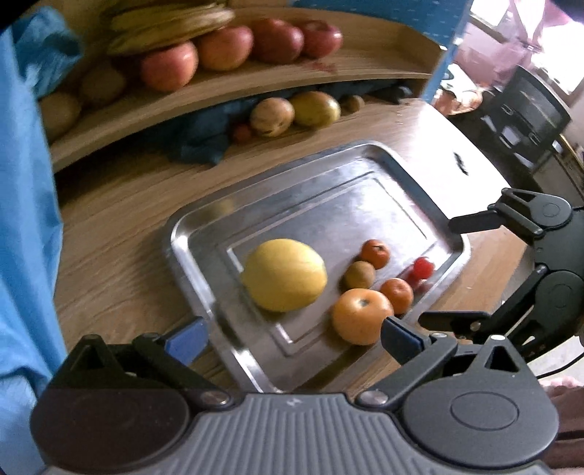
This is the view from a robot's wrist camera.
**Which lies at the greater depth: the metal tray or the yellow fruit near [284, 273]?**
metal tray

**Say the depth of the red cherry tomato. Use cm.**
25.5

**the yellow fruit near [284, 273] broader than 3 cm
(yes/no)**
yes

